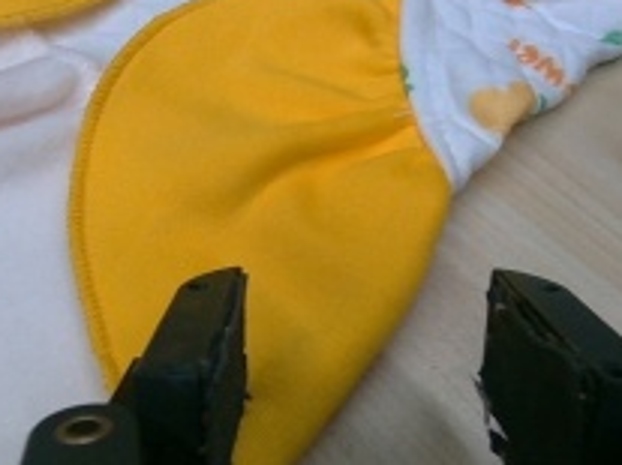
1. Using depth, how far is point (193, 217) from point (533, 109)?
3.3 inches
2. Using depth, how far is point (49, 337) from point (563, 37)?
5.5 inches
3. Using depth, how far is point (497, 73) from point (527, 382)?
3.7 inches
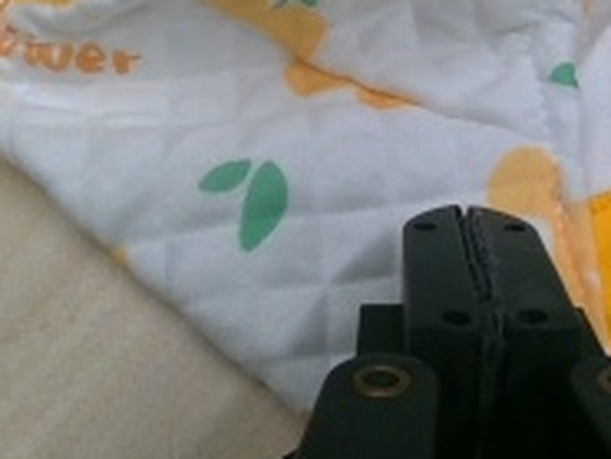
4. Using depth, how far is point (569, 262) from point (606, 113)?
1.1 inches
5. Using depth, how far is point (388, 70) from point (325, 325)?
1.6 inches
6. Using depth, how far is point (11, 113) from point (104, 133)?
0.5 inches
